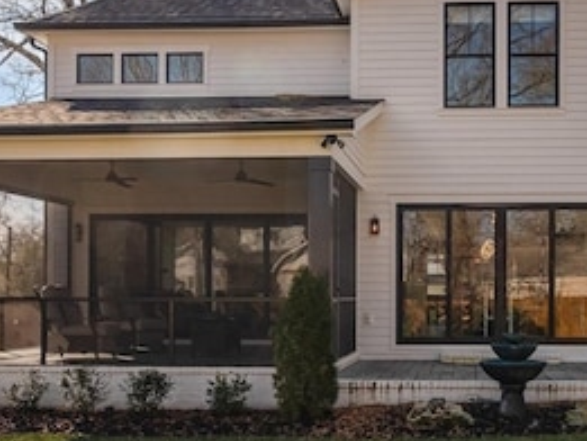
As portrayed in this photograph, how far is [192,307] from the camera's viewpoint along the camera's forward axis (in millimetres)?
12111

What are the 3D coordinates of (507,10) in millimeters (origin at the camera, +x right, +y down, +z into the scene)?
(3071, -3037, 10772)

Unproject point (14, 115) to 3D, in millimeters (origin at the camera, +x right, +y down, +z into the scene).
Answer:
(-3576, -1385, 10985)

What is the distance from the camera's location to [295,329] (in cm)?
834

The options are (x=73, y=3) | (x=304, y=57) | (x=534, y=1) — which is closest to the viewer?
(x=534, y=1)

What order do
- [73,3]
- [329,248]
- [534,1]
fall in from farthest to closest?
[73,3] > [534,1] > [329,248]

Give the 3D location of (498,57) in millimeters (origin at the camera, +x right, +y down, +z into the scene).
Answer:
(2939, -2349, 10788)

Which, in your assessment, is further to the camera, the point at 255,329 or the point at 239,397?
the point at 255,329

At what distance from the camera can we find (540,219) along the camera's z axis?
1061 cm

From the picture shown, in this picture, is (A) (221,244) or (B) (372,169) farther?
(A) (221,244)

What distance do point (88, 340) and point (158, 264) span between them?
10.7ft

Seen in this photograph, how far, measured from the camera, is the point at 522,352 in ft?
26.2

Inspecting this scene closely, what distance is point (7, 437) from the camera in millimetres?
8500

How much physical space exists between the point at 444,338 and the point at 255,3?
649 centimetres

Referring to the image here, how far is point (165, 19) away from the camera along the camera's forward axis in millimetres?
13211

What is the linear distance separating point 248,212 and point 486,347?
15.2 feet

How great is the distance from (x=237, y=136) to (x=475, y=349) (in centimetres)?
452

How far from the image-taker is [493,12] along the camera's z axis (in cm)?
1082

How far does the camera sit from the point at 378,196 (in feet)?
36.5

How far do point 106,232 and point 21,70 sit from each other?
31.1 feet

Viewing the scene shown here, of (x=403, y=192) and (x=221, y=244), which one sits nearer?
(x=403, y=192)

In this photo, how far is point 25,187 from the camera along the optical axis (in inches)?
519

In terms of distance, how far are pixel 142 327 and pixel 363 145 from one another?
394 cm
